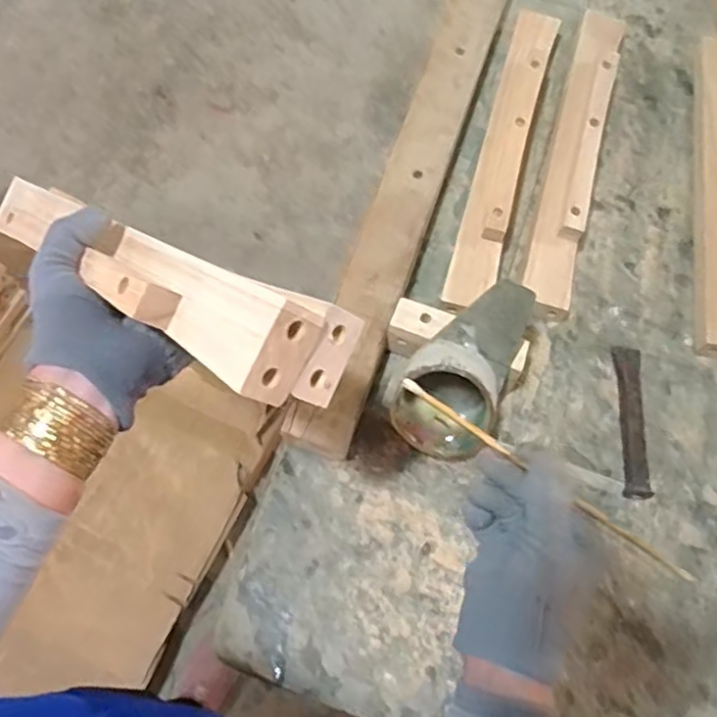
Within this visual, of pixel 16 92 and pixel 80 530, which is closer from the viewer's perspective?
pixel 80 530

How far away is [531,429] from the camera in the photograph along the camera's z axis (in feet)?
1.94

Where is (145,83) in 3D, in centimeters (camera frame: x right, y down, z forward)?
(-57.4, -74.0, 177.2)

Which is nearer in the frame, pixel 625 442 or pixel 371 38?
pixel 625 442

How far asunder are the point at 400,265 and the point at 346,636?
0.32m

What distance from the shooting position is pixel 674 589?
53.6 centimetres

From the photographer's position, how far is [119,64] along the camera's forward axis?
1.75 meters

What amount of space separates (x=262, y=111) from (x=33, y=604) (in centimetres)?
126.5

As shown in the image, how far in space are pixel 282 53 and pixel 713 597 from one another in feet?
5.64

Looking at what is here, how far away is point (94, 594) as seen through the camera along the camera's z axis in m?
1.16

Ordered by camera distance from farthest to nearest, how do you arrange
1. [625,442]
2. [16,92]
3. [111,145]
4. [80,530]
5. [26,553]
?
1. [16,92]
2. [111,145]
3. [80,530]
4. [625,442]
5. [26,553]

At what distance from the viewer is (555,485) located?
353 mm

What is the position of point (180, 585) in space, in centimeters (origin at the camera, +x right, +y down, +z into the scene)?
(-31.1, 39.7, 115.1)

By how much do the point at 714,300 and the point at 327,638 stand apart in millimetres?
464

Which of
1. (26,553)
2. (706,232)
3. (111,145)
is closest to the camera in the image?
(26,553)

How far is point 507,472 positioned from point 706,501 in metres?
0.30

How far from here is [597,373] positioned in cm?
61.5

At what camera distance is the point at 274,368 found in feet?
0.98

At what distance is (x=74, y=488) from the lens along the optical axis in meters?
0.34

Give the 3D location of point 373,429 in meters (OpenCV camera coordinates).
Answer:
(0.014, 0.063, 0.585)

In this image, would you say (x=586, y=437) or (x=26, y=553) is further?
(x=586, y=437)

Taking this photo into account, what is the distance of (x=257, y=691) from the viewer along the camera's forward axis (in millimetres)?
1184

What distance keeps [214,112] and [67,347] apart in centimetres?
152.8
